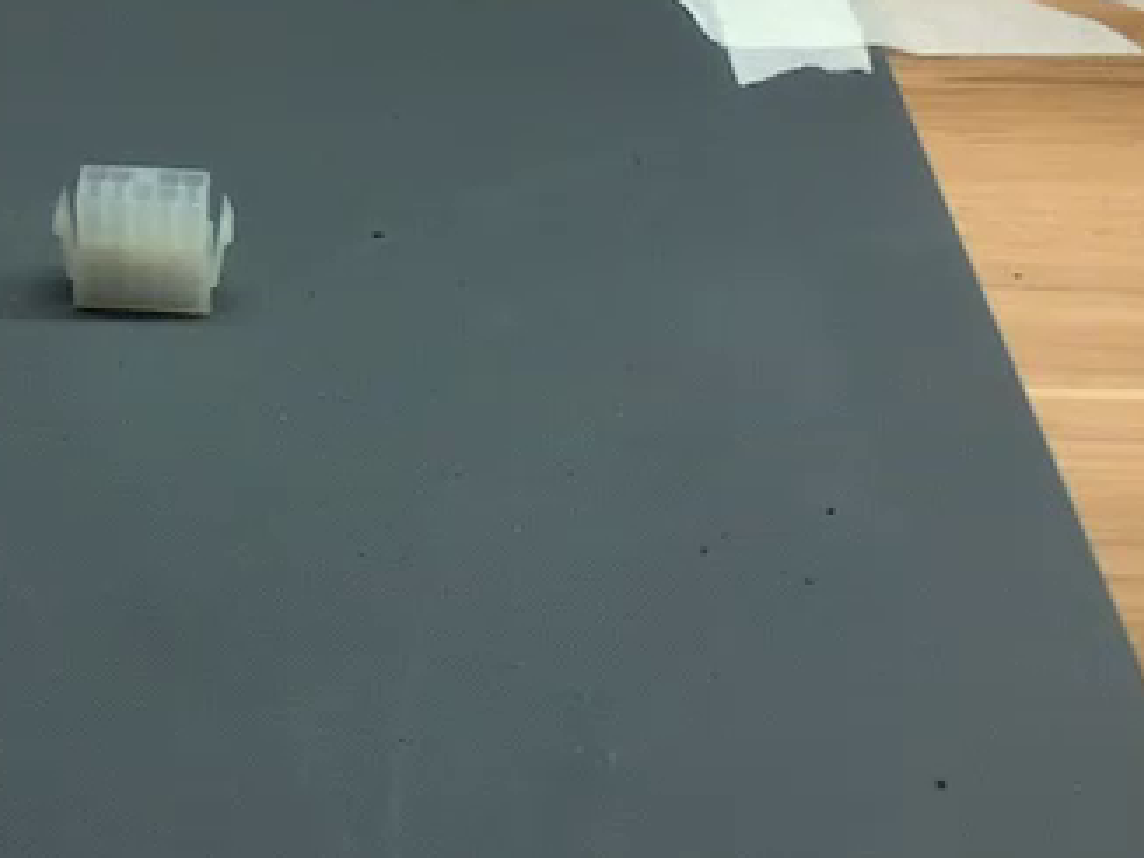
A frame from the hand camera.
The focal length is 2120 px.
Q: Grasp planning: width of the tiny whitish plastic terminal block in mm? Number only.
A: 30
